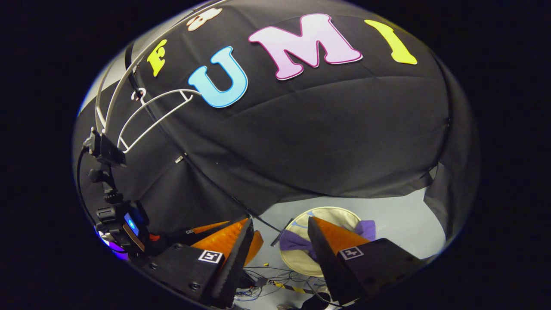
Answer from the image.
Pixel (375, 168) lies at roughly 58.8 cm from the camera.
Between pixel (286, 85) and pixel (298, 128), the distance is 20.4 cm.
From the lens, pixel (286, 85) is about 43.1 cm away.
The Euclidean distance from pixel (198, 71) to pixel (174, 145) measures 62.1 cm.
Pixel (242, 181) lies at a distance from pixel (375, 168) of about 92.4 cm.
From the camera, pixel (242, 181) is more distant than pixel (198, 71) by 62.4 cm.
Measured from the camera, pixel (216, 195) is 102.6 cm away.
